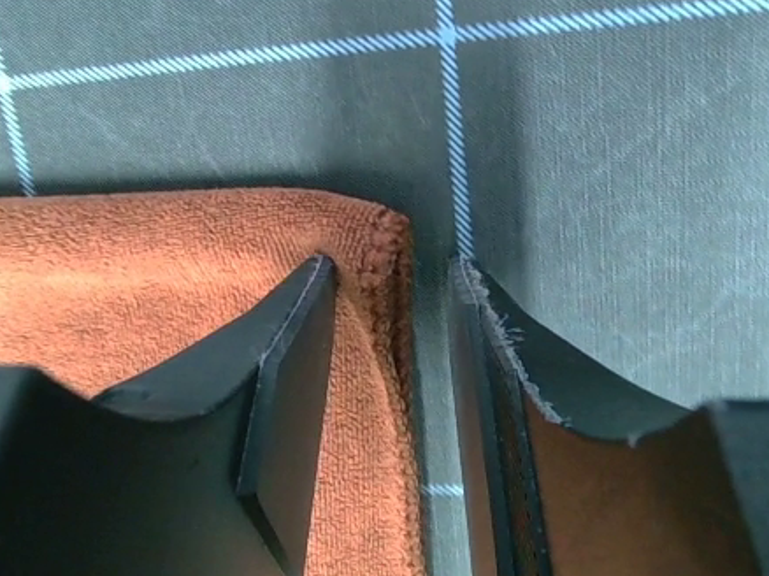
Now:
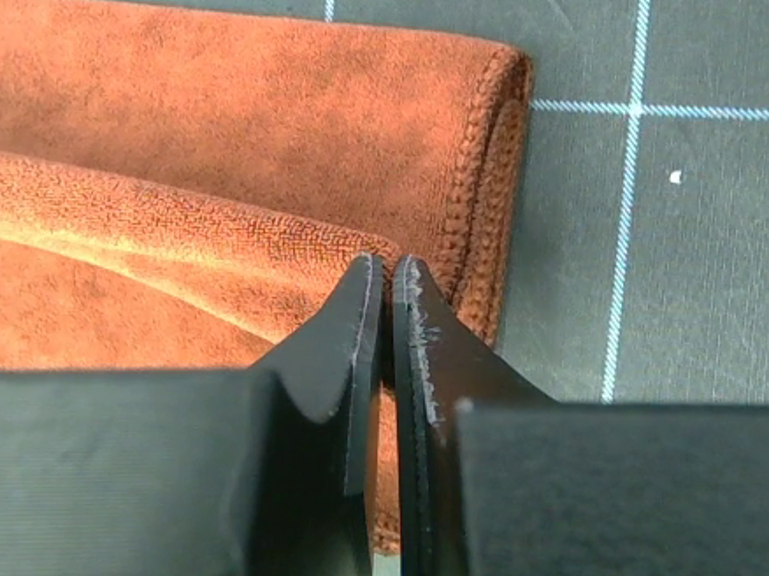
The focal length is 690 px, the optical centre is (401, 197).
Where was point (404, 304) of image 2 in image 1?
moved
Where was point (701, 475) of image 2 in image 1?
on the gripper
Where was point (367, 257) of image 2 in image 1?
moved
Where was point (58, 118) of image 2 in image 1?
out of view
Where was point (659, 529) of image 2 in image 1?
on the gripper
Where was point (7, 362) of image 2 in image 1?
out of view
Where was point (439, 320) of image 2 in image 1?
on the gripper
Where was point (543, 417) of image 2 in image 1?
on the gripper
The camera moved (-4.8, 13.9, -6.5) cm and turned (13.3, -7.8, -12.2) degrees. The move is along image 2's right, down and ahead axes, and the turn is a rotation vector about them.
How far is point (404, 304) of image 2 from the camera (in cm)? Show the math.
Match in image 1: it moved, so can't triangulate
Depth by eye ≈ 11.9 cm
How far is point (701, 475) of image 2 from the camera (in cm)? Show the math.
Match in image 1: it moves with the camera, so can't triangulate
Depth by eye ≈ 3.1 cm
